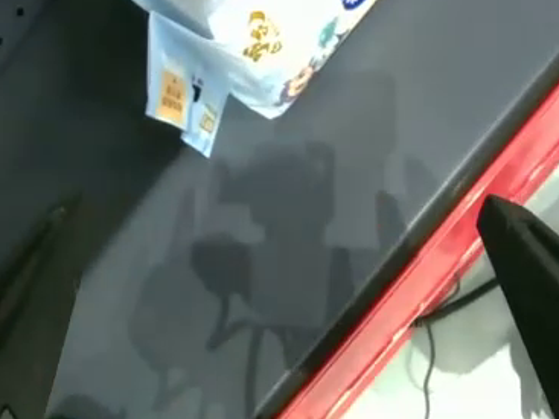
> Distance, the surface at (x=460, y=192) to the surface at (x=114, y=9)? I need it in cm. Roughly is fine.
26 cm.
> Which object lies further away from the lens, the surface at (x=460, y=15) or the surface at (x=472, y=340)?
The surface at (x=472, y=340).
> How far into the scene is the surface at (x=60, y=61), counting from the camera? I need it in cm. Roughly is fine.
35 cm.
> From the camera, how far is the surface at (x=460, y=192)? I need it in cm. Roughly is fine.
26 cm.
